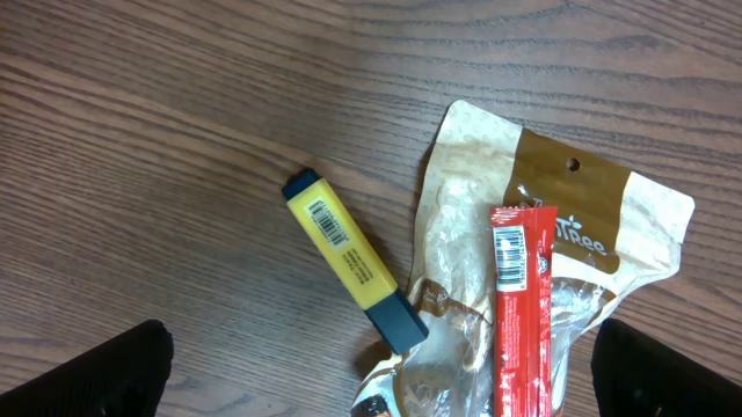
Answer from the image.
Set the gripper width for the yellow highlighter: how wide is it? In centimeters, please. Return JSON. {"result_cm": 2.4}
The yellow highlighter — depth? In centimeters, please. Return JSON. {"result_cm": 20.4}
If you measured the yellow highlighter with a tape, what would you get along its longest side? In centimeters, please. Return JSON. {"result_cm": 11.6}
